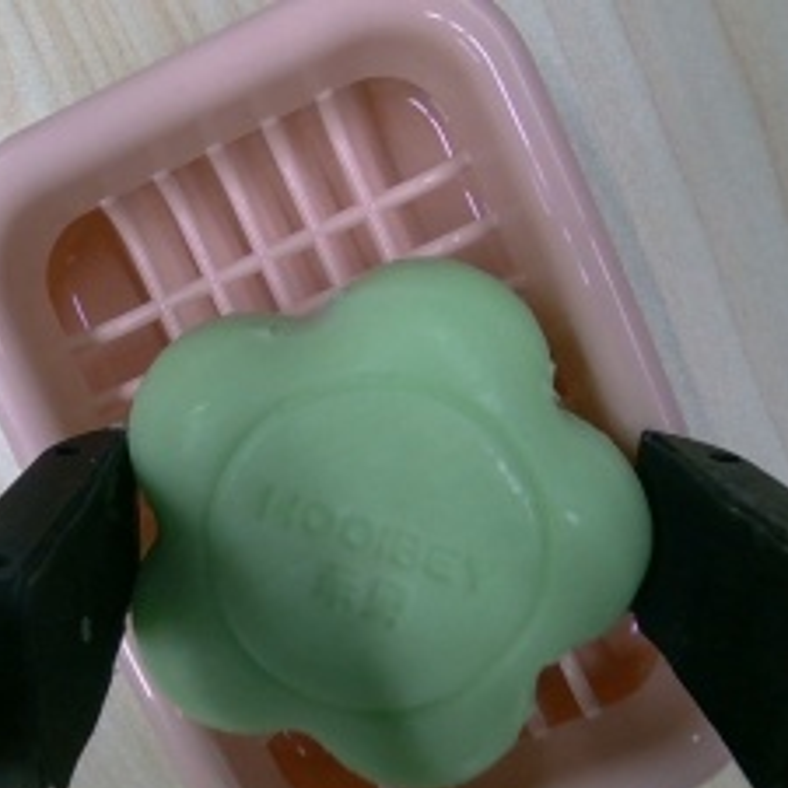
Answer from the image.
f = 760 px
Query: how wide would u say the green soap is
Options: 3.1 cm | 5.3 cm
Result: 5.3 cm
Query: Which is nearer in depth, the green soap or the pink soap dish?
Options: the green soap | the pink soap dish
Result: the green soap
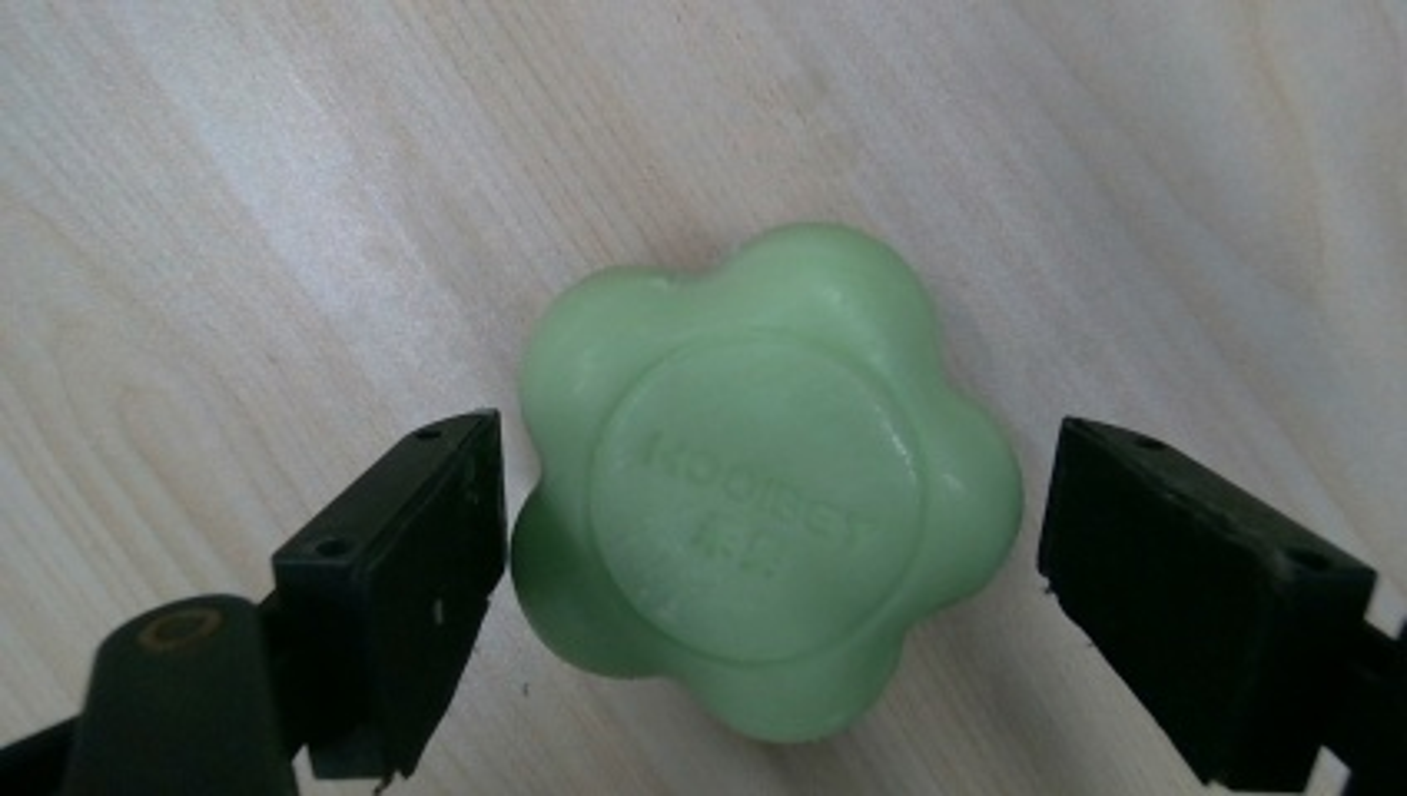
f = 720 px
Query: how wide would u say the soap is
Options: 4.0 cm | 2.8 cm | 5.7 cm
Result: 5.7 cm
